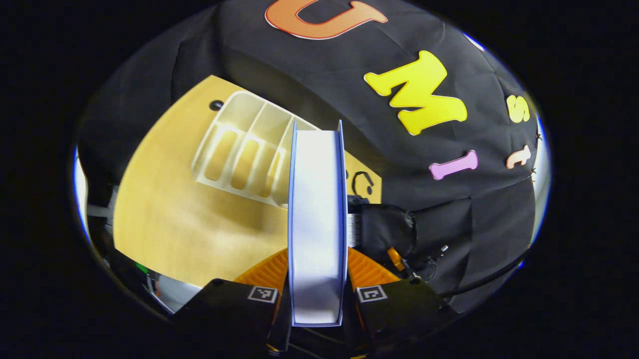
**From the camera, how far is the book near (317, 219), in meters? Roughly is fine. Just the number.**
0.12

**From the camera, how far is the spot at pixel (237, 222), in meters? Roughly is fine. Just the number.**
0.40

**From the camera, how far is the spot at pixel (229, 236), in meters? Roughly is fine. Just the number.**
0.37

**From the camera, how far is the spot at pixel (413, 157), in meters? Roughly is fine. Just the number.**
0.65

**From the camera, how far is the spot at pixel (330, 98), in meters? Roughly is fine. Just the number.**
0.46

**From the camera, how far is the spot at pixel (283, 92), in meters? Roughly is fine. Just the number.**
0.47

